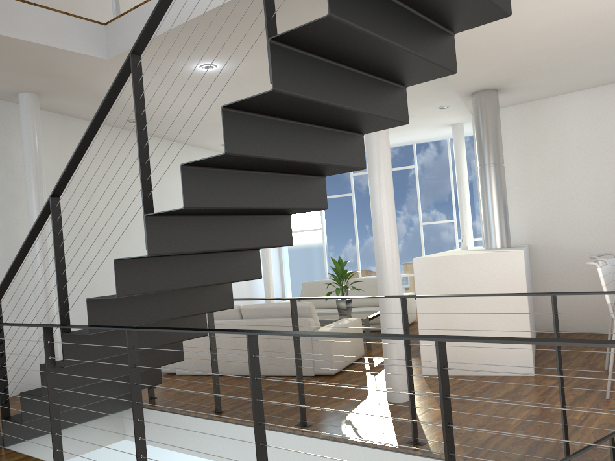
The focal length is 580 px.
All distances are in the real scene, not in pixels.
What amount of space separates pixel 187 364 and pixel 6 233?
5.96 ft

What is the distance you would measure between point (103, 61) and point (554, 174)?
13.2 ft

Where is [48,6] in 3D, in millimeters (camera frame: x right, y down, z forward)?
(-2369, -2050, 5318)

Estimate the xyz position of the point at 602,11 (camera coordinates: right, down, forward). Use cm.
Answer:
(171, -127, 338)

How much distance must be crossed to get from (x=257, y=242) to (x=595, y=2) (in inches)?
90.8

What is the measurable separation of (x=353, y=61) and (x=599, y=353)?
3.34 m

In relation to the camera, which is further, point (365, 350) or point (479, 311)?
point (365, 350)

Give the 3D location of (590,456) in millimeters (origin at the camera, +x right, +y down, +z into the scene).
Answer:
(1189, 950, 2388)

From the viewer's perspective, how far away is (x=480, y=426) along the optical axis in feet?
9.45

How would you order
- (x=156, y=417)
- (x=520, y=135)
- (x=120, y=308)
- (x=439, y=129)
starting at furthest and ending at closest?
(x=439, y=129) → (x=520, y=135) → (x=156, y=417) → (x=120, y=308)

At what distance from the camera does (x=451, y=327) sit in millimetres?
4023

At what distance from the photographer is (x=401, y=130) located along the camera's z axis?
7429mm

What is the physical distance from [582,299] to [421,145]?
3.88m

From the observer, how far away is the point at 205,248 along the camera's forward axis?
2570 mm

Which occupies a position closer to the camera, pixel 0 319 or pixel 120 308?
pixel 120 308

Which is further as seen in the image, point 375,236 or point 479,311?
point 479,311

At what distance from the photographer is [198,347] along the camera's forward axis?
475 centimetres

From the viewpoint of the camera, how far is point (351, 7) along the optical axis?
6.05 ft

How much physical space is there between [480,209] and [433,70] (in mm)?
3698

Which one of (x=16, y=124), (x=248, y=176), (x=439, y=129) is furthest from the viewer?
(x=439, y=129)

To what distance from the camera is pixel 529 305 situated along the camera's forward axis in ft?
13.1

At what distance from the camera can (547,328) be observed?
5.47m

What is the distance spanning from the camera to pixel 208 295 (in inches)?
126
